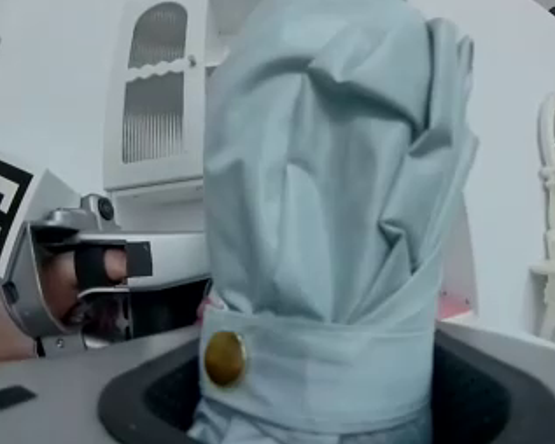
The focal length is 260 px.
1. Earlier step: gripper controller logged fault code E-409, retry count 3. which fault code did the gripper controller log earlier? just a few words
fault code E-409
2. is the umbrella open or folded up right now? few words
folded up, strap wrapped round
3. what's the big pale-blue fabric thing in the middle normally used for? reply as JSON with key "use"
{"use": "keeping rain off"}
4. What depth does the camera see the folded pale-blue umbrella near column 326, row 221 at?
The range from the camera to the folded pale-blue umbrella near column 326, row 221 is 3.0 in.
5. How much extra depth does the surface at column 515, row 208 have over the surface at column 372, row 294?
Along the optical axis, the surface at column 515, row 208 is offset behind the surface at column 372, row 294 by 30.3 in.
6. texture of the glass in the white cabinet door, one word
ribbed
